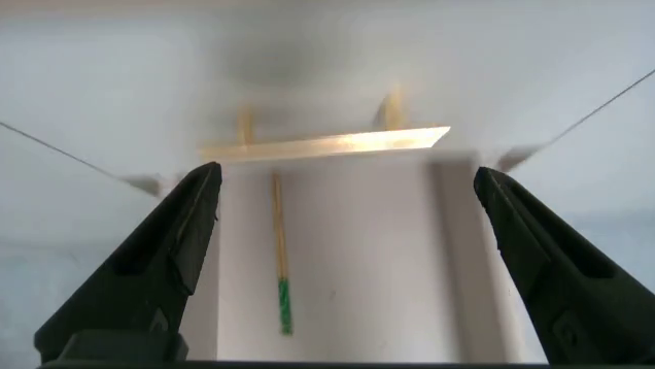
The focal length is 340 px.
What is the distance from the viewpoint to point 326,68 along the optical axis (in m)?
0.172

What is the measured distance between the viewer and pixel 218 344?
0.451 m

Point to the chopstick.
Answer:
[280,262]

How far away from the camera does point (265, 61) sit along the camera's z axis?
16.5cm

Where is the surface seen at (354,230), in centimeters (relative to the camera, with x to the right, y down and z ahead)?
(3.9, 6.7, 49.4)

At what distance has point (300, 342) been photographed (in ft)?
1.528

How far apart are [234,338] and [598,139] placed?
1.522 ft

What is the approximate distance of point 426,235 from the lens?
1.589ft

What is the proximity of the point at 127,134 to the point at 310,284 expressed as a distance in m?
0.332

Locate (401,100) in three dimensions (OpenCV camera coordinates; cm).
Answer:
(4.5, -5.1, 20.6)

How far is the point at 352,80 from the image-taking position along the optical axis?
184 millimetres

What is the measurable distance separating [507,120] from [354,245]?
294 millimetres

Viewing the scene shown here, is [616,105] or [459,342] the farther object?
[459,342]

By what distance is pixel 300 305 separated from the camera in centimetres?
47.9

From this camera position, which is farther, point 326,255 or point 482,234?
point 326,255

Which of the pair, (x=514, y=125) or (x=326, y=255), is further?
(x=326, y=255)

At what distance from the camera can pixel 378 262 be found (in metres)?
0.482

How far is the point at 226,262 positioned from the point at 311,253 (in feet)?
0.399
